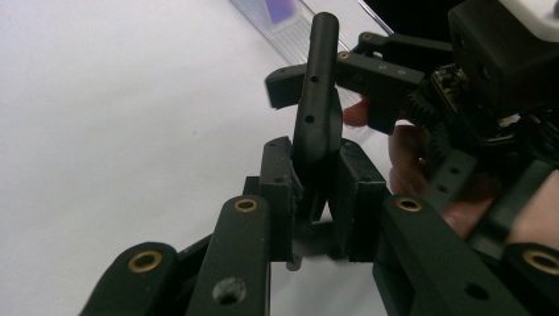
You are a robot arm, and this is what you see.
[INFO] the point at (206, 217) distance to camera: 23.6 centimeters
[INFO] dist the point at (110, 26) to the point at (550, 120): 34.0 centimeters
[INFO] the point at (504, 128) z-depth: 11.5 centimeters
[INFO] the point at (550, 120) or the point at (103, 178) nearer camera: The point at (550, 120)
